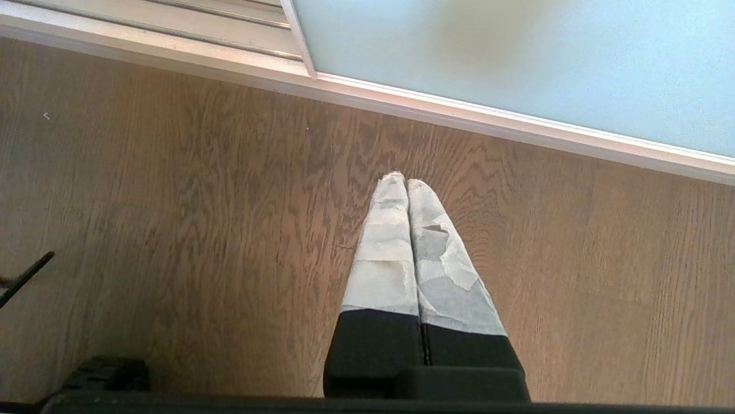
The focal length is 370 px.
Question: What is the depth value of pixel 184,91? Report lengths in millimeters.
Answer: It's about 569 millimeters away.

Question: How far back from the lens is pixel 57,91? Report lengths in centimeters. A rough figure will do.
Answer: Pixel 57,91 sits about 56 centimeters away.

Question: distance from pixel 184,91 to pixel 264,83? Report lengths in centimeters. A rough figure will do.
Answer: Approximately 13 centimeters.

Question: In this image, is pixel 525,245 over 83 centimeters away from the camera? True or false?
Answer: False.

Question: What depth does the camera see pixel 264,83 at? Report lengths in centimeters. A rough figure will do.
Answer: Maybe 56 centimeters.

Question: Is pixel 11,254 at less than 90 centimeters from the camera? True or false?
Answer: True.

